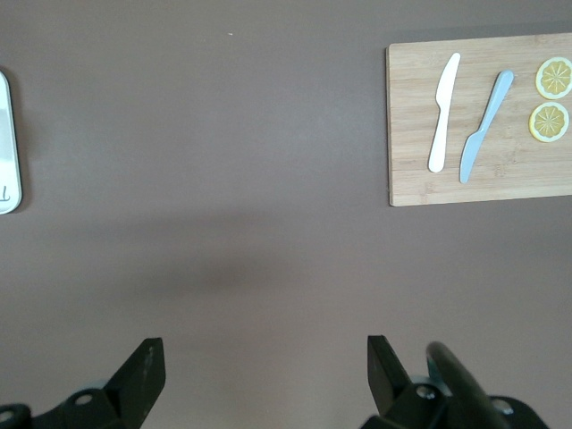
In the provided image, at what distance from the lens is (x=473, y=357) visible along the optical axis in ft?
1.910

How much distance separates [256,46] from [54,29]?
0.292 m

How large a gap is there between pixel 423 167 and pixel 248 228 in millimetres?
283

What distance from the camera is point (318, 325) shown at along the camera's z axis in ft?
1.864

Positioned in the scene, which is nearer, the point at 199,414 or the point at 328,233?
the point at 328,233

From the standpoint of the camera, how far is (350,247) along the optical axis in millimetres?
551

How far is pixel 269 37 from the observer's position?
0.503 meters

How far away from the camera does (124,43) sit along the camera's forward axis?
1.641 ft

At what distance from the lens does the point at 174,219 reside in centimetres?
53.9

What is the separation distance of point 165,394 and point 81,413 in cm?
56.3

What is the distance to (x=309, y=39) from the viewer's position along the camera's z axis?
1.656 ft

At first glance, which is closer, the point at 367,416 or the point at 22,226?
the point at 22,226

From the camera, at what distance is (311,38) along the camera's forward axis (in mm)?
505

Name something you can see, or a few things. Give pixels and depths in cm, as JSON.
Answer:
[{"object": "wooden cutting board", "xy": [411, 179], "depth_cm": 52.3}]

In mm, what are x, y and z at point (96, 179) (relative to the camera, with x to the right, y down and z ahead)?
(-295, -56, 527)

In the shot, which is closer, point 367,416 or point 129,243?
point 129,243

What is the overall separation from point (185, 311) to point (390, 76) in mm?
481

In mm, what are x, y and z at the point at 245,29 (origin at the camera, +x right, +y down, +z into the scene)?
(-62, -271, 501)
